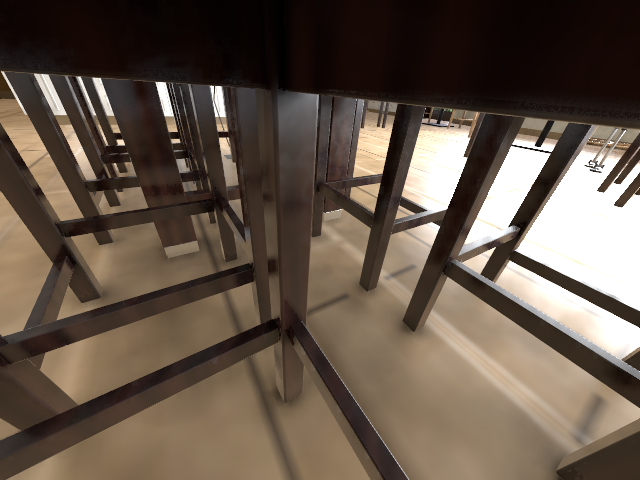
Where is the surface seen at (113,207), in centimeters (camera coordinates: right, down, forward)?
(-95.0, -14.9, 106.6)

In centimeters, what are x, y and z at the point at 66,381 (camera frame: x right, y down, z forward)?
(-50.3, 28.1, 46.0)

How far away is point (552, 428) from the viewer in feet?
1.467

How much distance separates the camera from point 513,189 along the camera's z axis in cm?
168.6

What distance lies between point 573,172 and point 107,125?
3.793 metres

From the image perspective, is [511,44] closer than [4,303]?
Yes

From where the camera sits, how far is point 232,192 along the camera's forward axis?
0.825 m

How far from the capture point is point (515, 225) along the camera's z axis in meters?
0.670

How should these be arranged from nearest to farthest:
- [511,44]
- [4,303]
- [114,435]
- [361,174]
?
1. [511,44]
2. [114,435]
3. [4,303]
4. [361,174]

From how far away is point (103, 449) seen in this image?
0.380 m

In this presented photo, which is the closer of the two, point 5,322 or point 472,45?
point 472,45

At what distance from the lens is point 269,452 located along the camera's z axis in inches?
15.39

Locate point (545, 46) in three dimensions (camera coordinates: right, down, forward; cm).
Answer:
(5.8, -5.0, 6.0)

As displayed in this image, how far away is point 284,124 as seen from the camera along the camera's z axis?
18.7 cm

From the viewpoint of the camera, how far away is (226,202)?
0.647m

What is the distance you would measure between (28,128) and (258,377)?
3.586 meters

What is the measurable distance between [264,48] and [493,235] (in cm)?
68.1

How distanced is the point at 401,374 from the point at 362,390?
0.099m

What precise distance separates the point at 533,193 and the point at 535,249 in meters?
0.551

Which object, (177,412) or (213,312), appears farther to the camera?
(213,312)

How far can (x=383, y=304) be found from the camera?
0.682 meters

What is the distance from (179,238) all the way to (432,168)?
202.4 centimetres

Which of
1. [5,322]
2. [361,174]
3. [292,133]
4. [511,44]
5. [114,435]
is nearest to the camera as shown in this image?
[511,44]
